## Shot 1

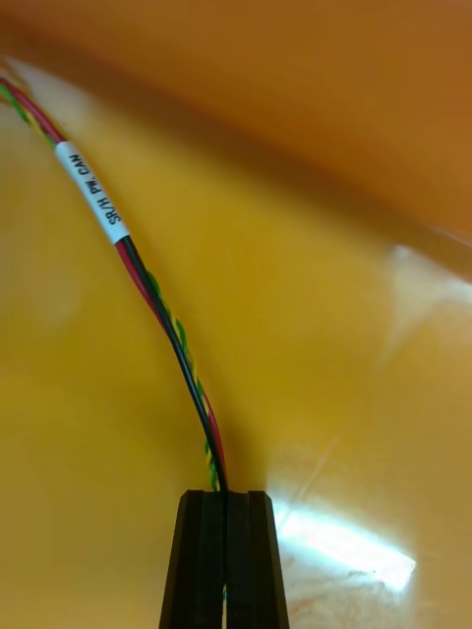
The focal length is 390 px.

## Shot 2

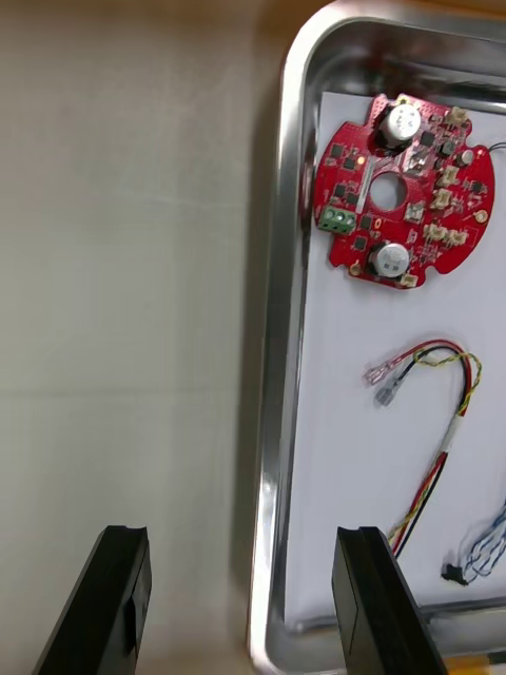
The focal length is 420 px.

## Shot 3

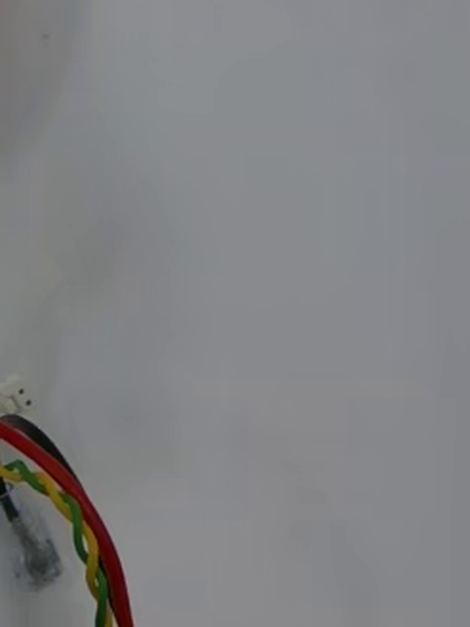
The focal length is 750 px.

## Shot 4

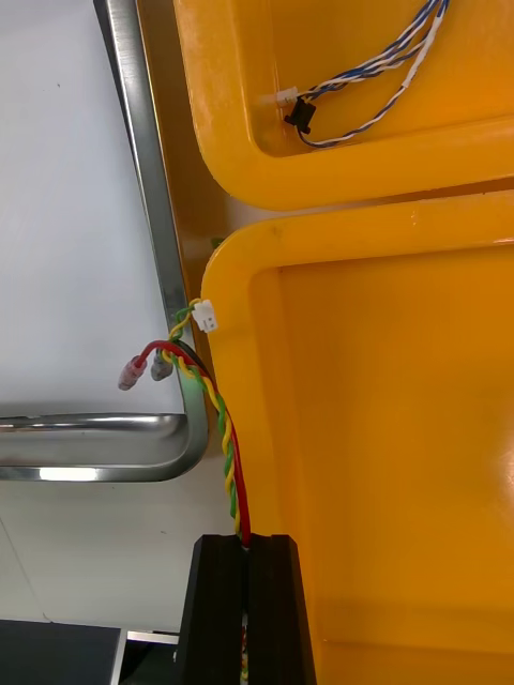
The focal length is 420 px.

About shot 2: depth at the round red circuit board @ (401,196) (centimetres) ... 21.5
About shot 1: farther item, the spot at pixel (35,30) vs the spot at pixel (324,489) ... spot at pixel (324,489)
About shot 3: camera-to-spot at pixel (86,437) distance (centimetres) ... 13.7
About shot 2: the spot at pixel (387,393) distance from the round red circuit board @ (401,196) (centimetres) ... 10.8
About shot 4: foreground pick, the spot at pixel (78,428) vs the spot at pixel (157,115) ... spot at pixel (157,115)
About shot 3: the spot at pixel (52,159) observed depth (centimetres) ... 13.3
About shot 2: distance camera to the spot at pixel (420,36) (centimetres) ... 18.3
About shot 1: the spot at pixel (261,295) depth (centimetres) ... 9.6
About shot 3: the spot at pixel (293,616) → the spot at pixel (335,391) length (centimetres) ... 4.6
